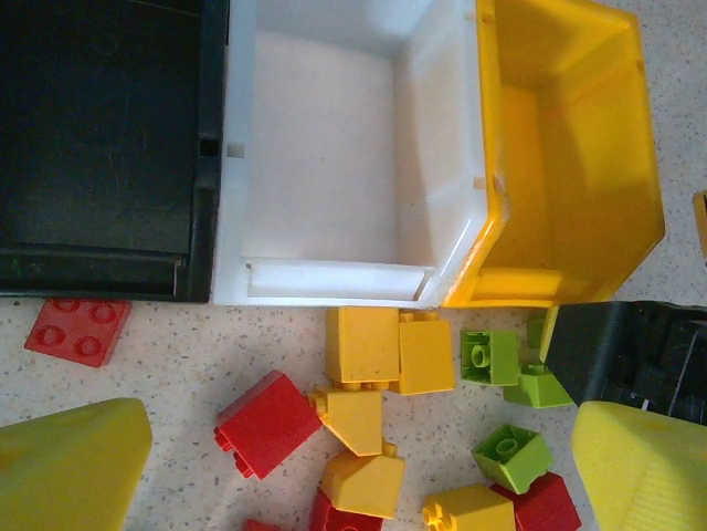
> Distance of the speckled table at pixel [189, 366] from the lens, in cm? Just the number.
22.2
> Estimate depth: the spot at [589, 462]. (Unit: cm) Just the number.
8.7
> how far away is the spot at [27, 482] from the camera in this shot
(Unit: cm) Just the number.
6.2
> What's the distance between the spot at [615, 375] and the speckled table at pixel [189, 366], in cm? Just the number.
21.4
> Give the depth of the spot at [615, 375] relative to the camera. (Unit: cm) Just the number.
20.9
